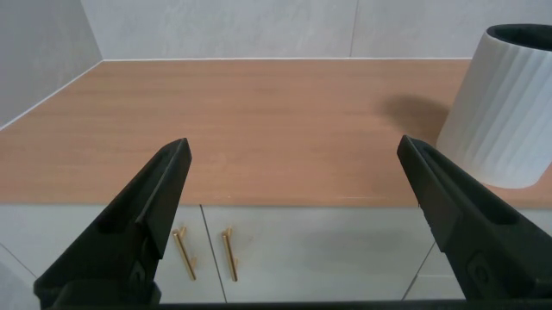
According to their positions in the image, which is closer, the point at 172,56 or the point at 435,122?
the point at 435,122

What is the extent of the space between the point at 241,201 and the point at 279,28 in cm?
61.1

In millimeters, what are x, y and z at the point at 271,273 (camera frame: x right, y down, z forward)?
(-7, 231, 569)

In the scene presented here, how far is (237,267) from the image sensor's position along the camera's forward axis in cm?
55.4

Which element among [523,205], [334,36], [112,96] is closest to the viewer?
[523,205]

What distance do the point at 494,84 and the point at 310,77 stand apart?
46.0 cm

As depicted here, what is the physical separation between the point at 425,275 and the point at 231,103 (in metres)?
0.55

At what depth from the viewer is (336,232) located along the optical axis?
468 millimetres

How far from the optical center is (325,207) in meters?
0.41

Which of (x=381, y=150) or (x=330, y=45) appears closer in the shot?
(x=381, y=150)

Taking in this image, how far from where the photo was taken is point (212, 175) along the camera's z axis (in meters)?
0.45

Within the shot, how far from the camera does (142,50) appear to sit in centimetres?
86.6

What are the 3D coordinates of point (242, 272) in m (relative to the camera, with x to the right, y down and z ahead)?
(-0.065, 0.230, 0.571)

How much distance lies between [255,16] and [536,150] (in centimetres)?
71.2

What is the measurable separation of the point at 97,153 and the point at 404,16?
84.7cm

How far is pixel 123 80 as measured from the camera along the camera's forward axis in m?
0.76

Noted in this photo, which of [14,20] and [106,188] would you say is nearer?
[106,188]

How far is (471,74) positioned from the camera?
390 millimetres

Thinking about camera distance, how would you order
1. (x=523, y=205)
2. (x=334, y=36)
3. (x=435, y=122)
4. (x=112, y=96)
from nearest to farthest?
(x=523, y=205), (x=435, y=122), (x=112, y=96), (x=334, y=36)

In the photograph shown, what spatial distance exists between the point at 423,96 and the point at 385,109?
0.434ft

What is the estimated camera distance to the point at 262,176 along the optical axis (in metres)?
0.44

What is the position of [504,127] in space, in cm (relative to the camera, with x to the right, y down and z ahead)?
(30.7, -4.4, 37.0)

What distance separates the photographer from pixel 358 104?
62.9cm
